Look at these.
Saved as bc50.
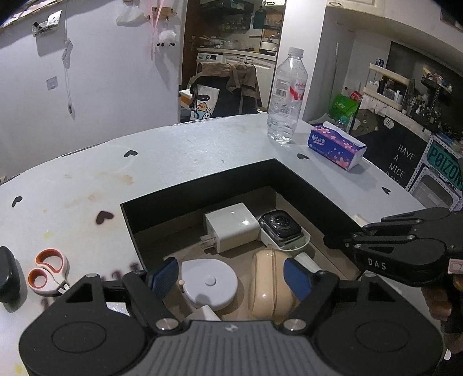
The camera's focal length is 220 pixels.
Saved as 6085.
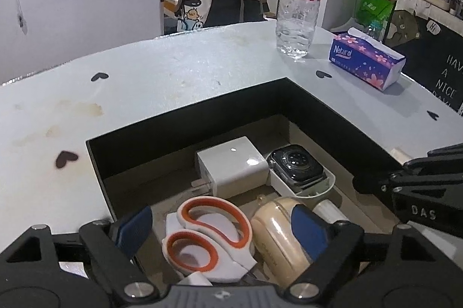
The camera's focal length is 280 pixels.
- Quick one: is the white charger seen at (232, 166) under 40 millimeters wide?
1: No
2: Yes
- 1
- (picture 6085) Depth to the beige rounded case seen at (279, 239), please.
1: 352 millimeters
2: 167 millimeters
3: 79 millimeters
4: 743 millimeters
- 2
